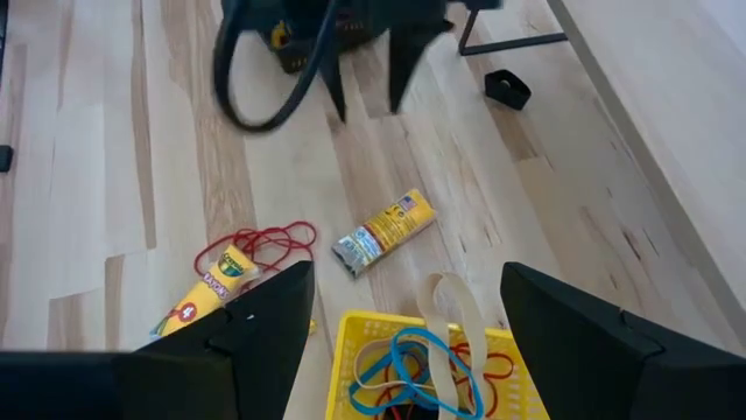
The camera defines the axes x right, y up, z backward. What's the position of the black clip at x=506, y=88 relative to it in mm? (144, 133, -407)
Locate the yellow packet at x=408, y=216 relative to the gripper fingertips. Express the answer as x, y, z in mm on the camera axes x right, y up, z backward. (21, 14, -230)
